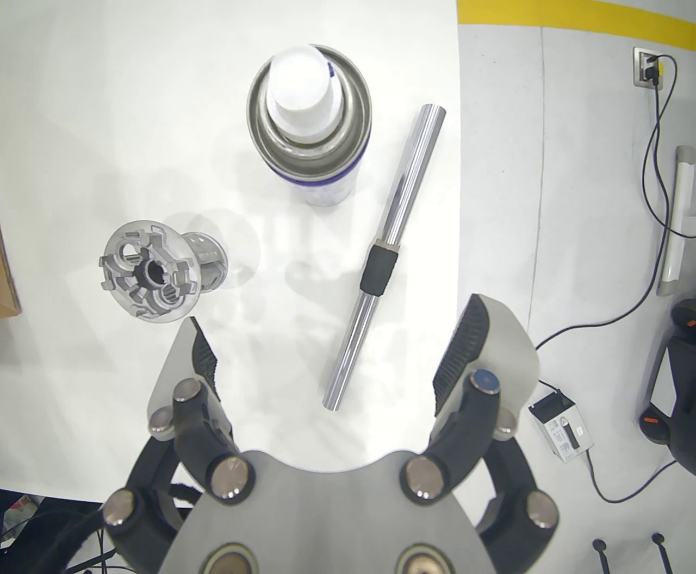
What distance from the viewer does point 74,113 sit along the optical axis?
0.559 feet

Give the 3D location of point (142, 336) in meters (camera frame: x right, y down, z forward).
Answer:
(-0.162, 0.040, 0.214)

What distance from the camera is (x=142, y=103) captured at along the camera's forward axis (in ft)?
0.55

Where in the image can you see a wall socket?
[649,69]

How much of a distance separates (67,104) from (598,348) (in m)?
1.41

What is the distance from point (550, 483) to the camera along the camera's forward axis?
1036 mm

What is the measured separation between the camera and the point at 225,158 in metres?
0.18

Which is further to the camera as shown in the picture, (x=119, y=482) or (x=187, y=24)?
(x=119, y=482)

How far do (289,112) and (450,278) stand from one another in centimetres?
16.3

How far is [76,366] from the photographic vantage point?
22.4 cm

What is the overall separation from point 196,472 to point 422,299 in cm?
17.3

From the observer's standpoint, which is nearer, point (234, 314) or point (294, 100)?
point (294, 100)

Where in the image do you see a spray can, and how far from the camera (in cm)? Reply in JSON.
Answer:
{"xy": [309, 125], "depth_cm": 7.7}

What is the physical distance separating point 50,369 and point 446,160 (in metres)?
0.38

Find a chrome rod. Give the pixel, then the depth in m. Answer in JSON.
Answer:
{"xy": [392, 245], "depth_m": 0.178}

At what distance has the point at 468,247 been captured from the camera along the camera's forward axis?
82.6 cm

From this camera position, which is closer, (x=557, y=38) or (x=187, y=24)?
(x=187, y=24)

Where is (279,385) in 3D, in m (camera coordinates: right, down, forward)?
(-0.050, 0.083, 0.222)

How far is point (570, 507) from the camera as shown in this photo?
1.07 metres

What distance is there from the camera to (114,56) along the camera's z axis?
0.16 m
